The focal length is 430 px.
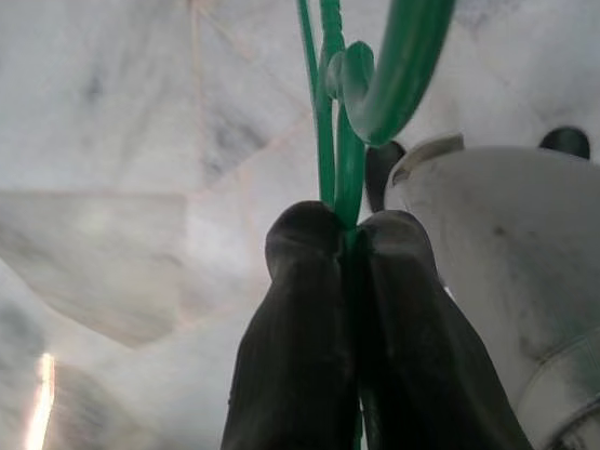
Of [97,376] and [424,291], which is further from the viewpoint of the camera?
[97,376]

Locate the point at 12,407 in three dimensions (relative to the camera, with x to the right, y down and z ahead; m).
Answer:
(-0.529, 0.335, 0.823)

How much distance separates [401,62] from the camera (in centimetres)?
7.2

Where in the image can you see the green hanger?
(345, 95)

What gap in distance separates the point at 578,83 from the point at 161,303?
687 millimetres

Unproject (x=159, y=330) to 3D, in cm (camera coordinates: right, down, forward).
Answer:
(-23.0, 17.3, 72.9)

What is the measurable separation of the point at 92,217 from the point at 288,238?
67.8 centimetres

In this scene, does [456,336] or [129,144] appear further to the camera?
[129,144]

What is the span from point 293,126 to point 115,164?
0.275 meters

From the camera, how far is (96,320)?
2.416 feet

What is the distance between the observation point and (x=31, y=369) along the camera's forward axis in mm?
788

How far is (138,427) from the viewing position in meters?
0.810

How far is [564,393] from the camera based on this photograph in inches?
4.24

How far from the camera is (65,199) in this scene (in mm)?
682

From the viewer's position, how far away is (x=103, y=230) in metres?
0.688

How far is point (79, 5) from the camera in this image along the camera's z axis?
608 mm

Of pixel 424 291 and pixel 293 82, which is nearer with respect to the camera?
pixel 424 291
